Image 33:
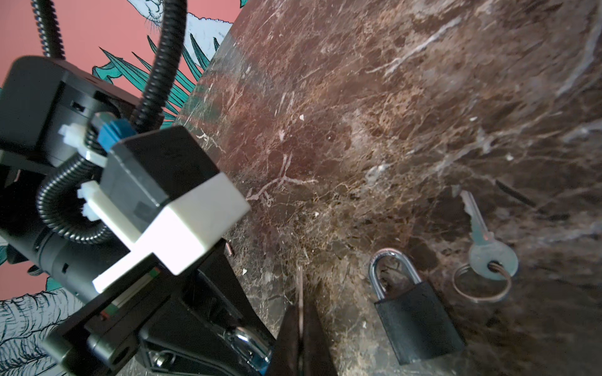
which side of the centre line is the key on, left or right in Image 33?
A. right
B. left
A.
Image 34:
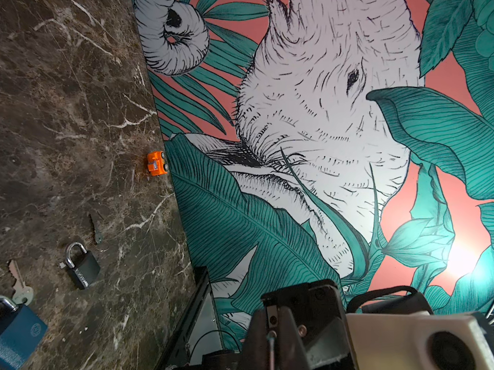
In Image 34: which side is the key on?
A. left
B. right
A.
